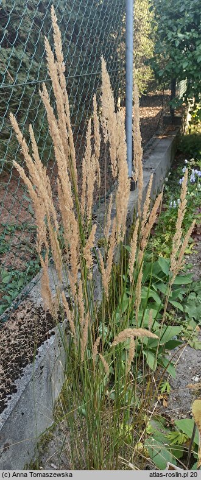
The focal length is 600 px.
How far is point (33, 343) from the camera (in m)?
2.09
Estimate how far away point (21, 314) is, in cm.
222.3
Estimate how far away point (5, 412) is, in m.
1.81
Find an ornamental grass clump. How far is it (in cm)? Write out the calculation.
Pixel: (120, 310)
Edge pixels: (54, 14), (120, 467)
Size in the image = sqrt((120 - 54)**2 + (467 - 14)**2) = 458 px
Physical size ~ 140.0 cm
Depth = focal length * physical size / size in the image = 600 * 140.0 / 458 = 183.4 cm
